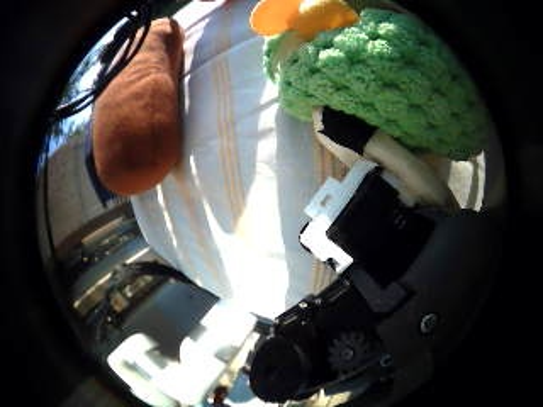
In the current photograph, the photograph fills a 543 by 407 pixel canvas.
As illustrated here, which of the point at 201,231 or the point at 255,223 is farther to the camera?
the point at 201,231

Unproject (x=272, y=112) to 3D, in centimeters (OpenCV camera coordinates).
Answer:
(0.1, -4.8, 6.2)

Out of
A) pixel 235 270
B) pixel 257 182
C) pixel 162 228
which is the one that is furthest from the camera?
pixel 162 228

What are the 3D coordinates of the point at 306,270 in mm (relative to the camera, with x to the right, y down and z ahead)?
(26, 52, 87)

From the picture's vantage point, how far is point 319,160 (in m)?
0.06

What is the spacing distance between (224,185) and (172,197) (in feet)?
0.33

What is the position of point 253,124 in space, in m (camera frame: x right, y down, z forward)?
(-0.010, -0.044, 0.068)

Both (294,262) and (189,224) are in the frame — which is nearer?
(294,262)

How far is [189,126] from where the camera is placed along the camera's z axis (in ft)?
0.30

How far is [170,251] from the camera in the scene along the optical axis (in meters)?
0.22

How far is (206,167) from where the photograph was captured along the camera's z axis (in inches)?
3.76

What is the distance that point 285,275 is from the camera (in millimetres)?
98

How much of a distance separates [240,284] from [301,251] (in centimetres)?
10.4

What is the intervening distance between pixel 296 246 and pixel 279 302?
0.09 meters

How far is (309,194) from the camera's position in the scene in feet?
0.23

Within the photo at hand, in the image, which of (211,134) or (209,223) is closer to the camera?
(211,134)

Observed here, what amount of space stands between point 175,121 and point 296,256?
14.3cm

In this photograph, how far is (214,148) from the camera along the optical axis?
0.09 metres

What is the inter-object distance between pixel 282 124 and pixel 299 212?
0.05 meters

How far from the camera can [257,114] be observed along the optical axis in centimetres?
6.5

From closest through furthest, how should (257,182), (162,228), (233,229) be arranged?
(257,182) < (233,229) < (162,228)

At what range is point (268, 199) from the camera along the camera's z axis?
0.08 m

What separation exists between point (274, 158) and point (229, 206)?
0.05 metres
